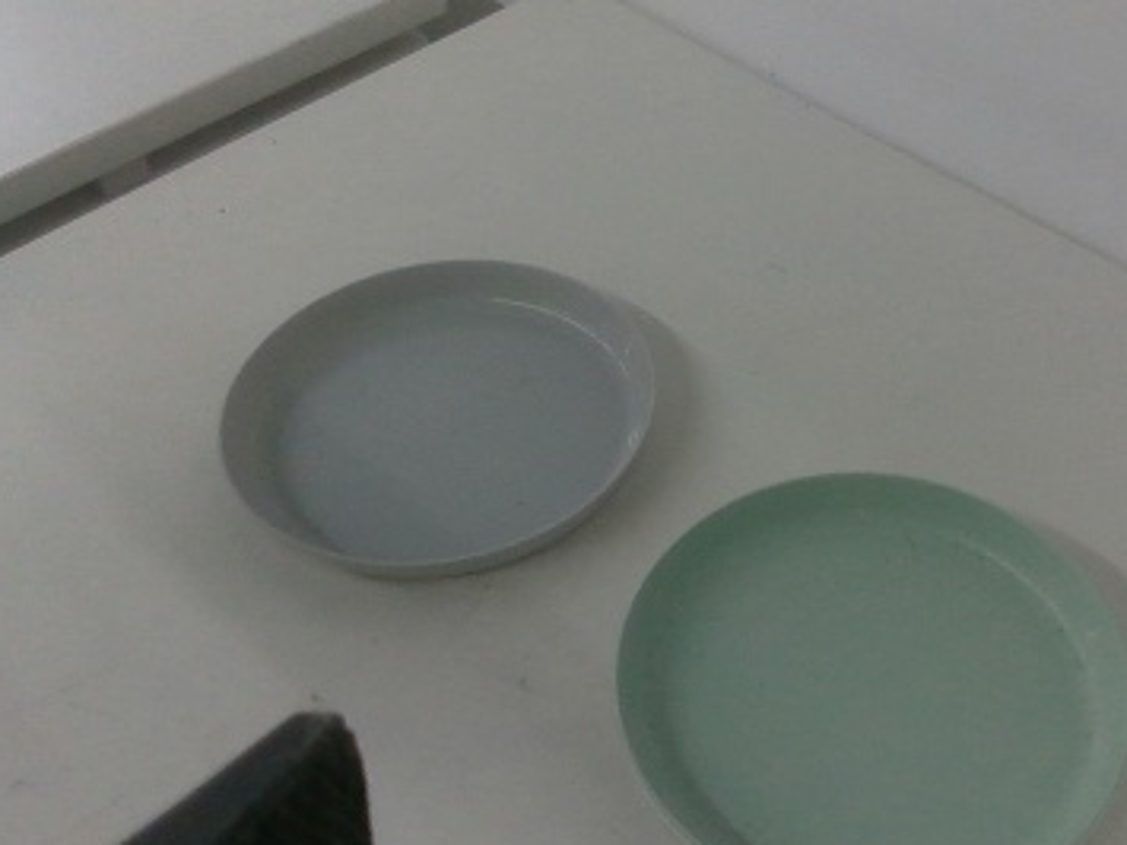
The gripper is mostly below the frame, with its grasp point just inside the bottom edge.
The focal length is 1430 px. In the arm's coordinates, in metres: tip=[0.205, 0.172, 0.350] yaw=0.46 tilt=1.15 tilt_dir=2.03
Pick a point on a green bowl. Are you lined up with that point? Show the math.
Green bowl: pixel (877, 694)
Spot straight below the gripper: below the image
Error right in the image ≈ 0.042 m
Error up in the image ≈ 0.255 m
Image right, in the arm's axes = (cos(yaw), sin(yaw)) = (cos(0.46), sin(0.46)) = (0.896, 0.444)
Image up, in the arm's axes = (-sin(yaw), cos(yaw)) = (-0.444, 0.896)
Move = error right × image right + error up × image up = 0.042 × (0.896, 0.444) + 0.255 × (-0.444, 0.896) = (-0.076, 0.247) m
Target = tip + move = (0.205, 0.172) + (-0.076, 0.247) = (0.129, 0.419) m
Length of the move = √((-0.076)² + 0.247²) = 0.258 m
Lined up (within 0.02 m)? 0.258 ≥ 0.02, so no
